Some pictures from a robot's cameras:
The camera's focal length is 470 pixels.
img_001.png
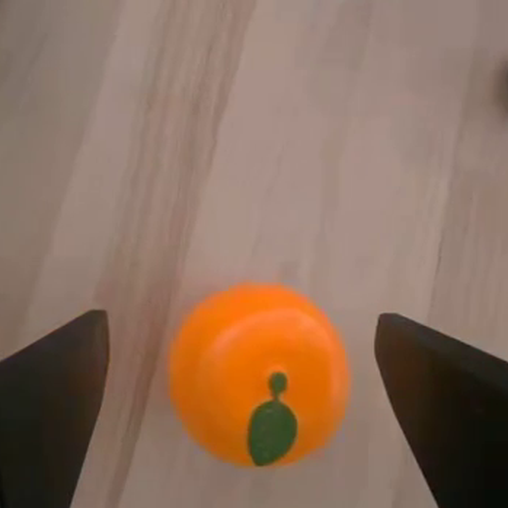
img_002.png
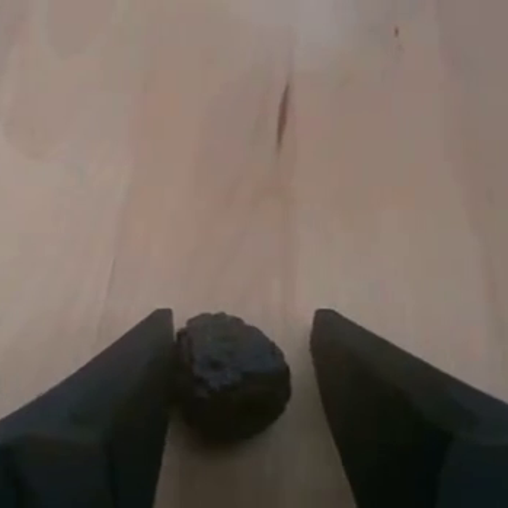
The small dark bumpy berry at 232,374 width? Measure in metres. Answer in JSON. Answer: {"result_m": 0.021}
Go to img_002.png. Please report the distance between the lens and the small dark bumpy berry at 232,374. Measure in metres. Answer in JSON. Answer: {"result_m": 0.087}
